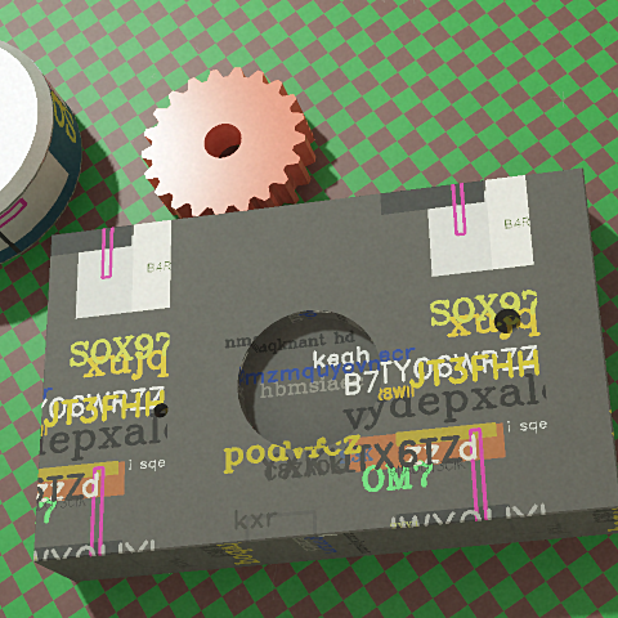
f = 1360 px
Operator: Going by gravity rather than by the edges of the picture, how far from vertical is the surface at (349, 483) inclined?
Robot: Roughly 90 degrees
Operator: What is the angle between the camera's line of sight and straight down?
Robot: Roughly 26 degrees
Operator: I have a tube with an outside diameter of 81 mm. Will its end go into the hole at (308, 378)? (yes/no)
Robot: No
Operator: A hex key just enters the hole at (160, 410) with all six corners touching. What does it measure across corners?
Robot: Roughly 5 mm
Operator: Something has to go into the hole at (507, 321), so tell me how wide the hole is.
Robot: Roughly 8 mm
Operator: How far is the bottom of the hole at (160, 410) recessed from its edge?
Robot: Roughly 5 mm
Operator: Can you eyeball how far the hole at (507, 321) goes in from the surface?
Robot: Roughly 6 mm
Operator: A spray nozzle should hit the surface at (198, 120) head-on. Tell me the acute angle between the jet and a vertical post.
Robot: Roughly 0 degrees
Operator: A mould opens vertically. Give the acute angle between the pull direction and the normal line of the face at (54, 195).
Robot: Roughly 90 degrees
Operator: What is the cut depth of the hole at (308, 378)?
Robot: Roughly 7 mm
